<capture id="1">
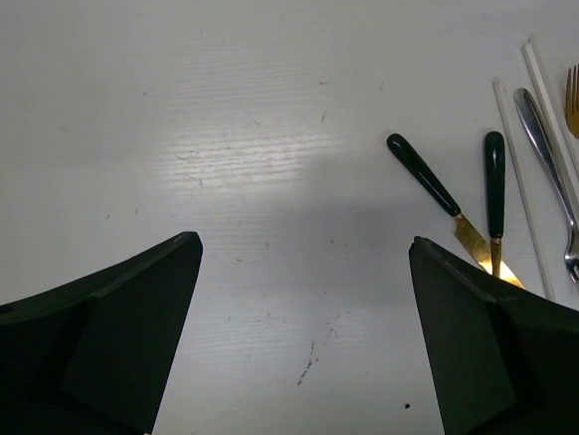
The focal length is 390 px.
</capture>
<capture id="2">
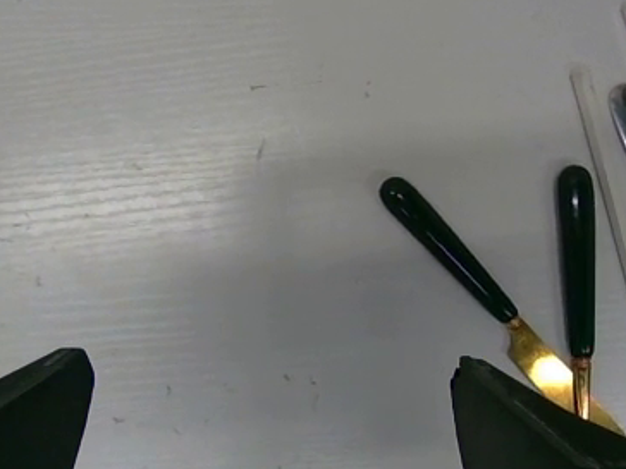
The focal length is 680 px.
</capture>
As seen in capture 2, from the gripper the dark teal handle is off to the right.
